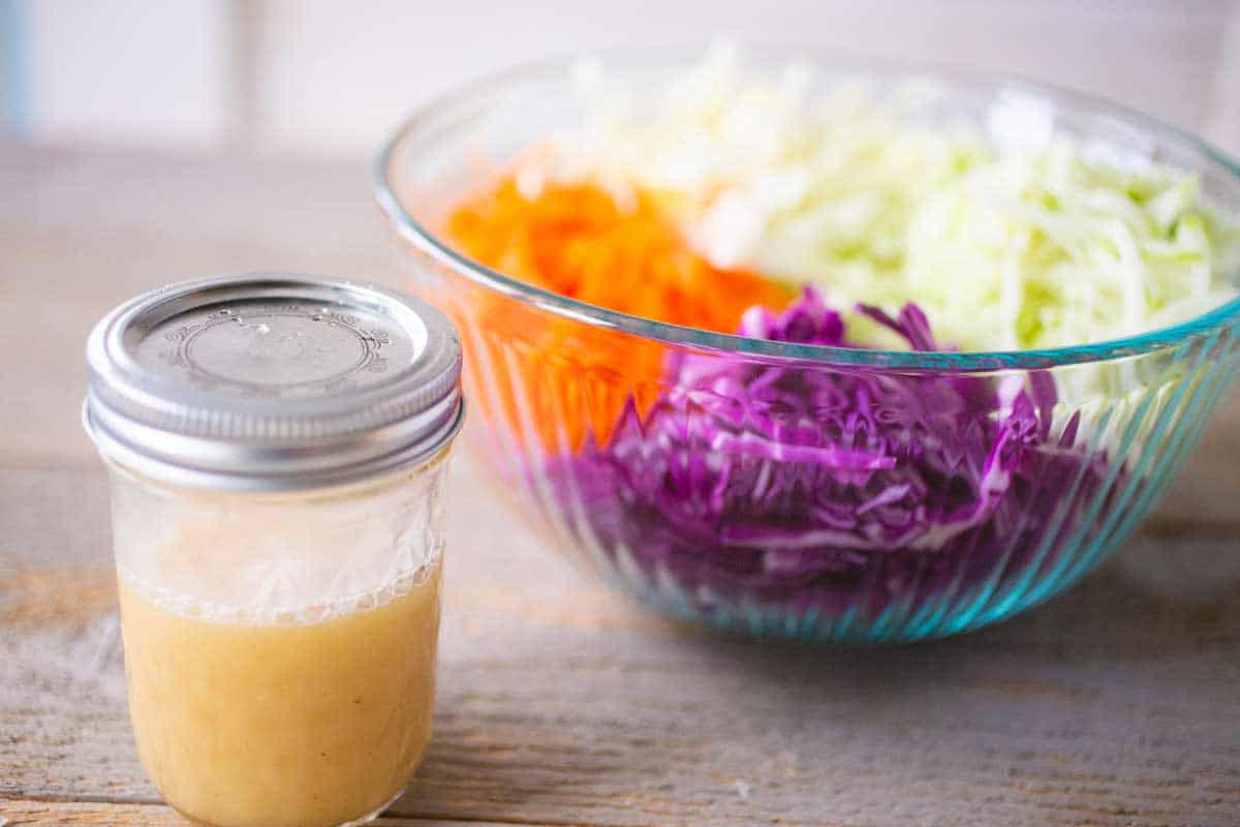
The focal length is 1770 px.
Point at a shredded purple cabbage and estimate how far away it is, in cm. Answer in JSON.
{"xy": [832, 472], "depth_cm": 40.8}
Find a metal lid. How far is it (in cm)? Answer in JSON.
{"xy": [273, 383], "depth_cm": 35.9}
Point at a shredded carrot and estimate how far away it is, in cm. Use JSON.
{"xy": [596, 275], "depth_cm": 48.9}
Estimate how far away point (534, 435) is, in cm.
44.5
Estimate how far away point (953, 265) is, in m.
0.497
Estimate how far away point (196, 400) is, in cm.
34.8
